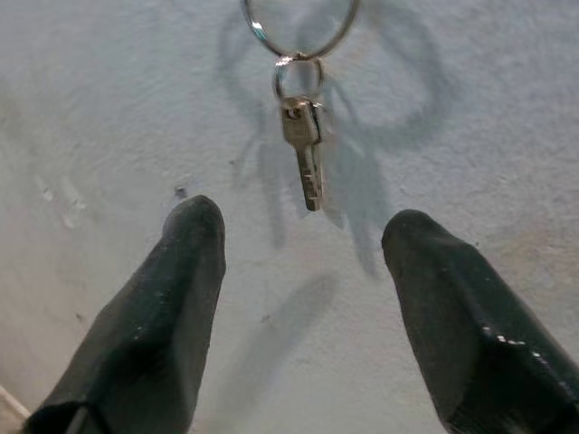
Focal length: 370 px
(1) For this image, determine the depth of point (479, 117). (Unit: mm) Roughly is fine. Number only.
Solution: 100
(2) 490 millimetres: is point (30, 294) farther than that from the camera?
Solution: no
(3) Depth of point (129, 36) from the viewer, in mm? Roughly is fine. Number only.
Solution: 149
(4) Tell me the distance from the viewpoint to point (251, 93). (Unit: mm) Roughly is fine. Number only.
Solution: 130
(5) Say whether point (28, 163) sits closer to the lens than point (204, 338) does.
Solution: no
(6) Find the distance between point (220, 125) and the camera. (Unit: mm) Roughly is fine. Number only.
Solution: 146
